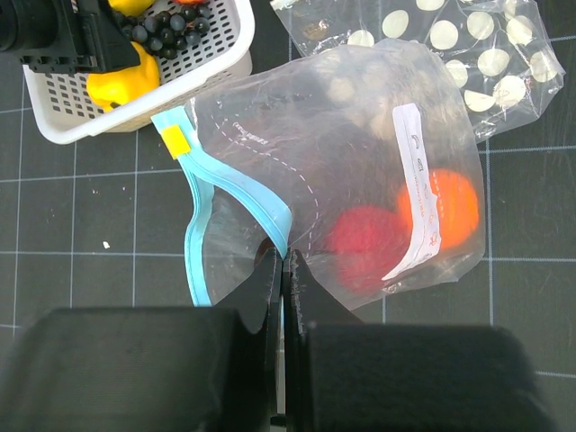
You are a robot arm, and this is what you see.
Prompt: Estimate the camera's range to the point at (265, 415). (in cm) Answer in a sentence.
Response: Relative to the camera, the point at (265, 415) sits at a depth of 7.4 cm.

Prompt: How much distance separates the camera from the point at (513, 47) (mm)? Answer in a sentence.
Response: From the lens, the point at (513, 47) is about 348 mm away.

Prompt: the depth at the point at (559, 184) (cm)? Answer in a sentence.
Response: From the viewpoint of this photo, the point at (559, 184) is 33.8 cm away.

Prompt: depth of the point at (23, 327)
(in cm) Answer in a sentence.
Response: The point at (23, 327) lies at roughly 50.6 cm from the camera.

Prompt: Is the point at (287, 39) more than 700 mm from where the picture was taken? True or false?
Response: False

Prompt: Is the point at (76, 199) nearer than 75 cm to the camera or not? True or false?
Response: True

